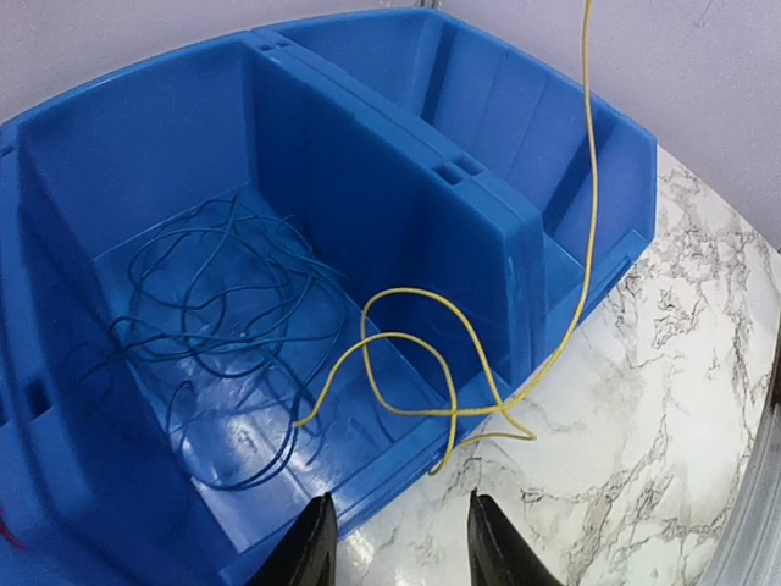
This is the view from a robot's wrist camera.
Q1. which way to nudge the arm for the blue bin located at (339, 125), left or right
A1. Left

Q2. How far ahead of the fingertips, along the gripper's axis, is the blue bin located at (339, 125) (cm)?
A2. 11.7 cm

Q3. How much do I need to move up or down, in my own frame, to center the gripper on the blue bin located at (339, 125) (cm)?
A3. 8.7 cm up

